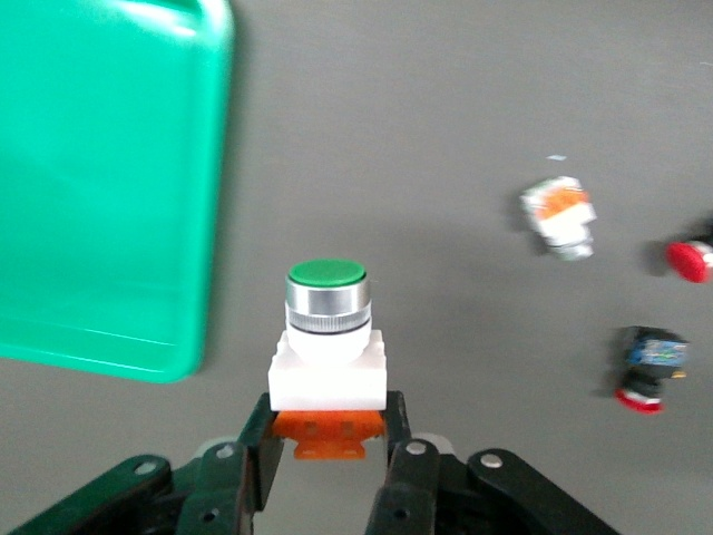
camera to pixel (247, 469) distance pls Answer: Estimated at 113 millimeters.
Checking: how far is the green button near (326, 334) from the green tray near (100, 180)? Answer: About 309 millimeters apart.
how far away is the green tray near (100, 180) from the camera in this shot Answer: Depth: 351 millimeters.
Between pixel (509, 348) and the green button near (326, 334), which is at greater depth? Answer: Farther: pixel (509, 348)
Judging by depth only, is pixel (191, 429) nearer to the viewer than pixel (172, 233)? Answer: No
